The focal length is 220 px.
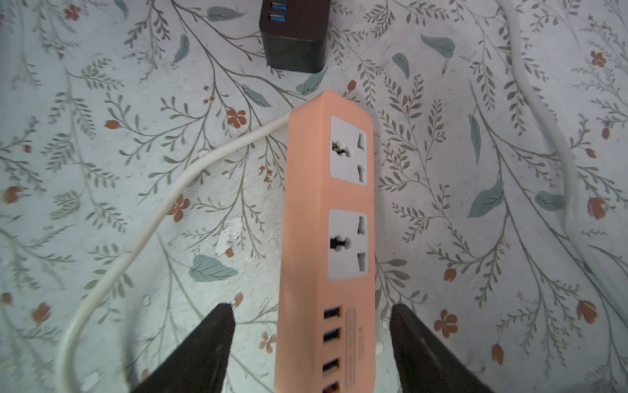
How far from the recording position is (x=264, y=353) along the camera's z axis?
0.147 metres

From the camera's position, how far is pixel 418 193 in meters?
0.169

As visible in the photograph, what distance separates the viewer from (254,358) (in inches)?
5.76

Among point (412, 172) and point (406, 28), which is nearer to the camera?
point (412, 172)

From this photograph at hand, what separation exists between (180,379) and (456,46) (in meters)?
0.269

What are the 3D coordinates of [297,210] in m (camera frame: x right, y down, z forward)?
(-0.008, 0.009, 0.122)

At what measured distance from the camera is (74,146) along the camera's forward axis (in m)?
0.165

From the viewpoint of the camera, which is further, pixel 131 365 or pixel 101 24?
pixel 101 24

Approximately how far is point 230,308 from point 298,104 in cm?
14.2

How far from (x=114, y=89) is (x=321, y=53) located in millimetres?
165

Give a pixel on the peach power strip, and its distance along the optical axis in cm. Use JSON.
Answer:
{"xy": [325, 221], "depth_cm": 11.5}

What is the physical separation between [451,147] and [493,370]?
0.494ft

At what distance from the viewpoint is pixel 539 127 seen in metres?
0.183

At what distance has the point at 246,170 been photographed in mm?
167

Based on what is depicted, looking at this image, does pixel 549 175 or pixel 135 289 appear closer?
pixel 135 289

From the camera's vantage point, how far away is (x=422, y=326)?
0.079 meters

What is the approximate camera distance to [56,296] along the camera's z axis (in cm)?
14.8

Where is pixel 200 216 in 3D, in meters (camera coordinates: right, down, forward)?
(-0.081, 0.016, 0.160)
